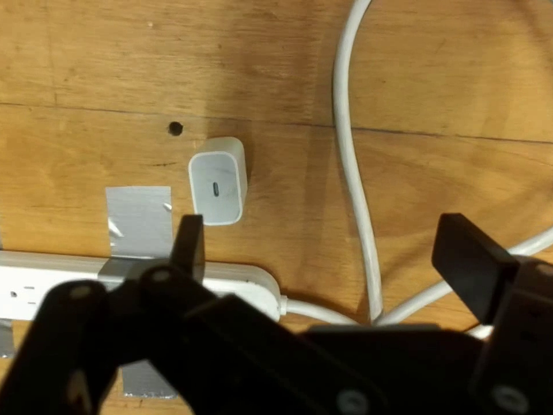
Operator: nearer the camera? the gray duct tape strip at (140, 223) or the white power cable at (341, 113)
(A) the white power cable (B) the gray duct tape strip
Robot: A
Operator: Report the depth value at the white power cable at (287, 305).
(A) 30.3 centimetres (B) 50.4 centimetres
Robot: A
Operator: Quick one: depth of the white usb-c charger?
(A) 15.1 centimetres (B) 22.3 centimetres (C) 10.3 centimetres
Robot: B
